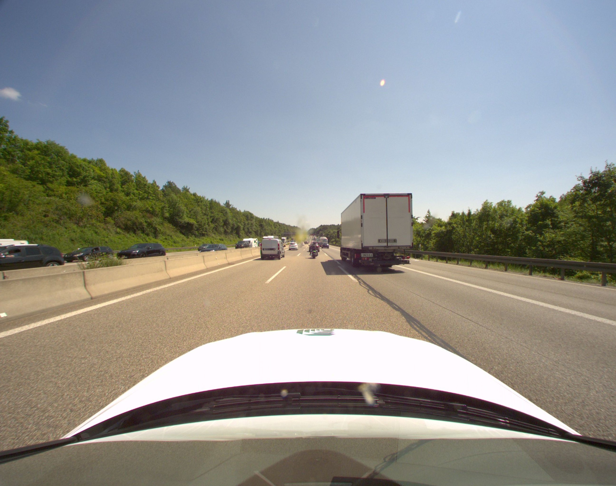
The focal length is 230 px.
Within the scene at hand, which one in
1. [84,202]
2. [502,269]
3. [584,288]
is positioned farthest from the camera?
[84,202]

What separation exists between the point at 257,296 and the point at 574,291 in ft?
30.0

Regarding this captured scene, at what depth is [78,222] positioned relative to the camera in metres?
35.4

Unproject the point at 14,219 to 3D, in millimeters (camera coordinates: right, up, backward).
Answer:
(-33615, 2471, -26050)

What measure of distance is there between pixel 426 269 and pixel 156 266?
12903 millimetres

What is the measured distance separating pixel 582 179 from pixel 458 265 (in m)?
9.22

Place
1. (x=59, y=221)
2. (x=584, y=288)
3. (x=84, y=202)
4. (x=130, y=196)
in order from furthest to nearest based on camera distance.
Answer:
(x=130, y=196) → (x=84, y=202) → (x=59, y=221) → (x=584, y=288)

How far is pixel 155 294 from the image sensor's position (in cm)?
707

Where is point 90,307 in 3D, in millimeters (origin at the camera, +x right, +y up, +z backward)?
(-5384, -1576, -5601)

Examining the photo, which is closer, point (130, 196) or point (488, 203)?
point (488, 203)

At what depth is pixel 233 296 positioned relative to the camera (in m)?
6.59

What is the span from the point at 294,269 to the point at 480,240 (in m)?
23.1

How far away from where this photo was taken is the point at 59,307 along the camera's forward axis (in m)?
5.59

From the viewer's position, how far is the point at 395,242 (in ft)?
36.2

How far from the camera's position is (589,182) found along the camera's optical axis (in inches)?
547

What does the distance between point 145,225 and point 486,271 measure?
184ft

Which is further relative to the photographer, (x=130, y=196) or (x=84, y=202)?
(x=130, y=196)

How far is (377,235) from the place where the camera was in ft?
36.1

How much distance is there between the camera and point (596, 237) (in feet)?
52.9

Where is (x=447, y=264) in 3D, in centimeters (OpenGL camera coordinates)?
(874, -148, -1488)

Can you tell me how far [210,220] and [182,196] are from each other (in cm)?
1042

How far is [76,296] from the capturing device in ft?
19.9
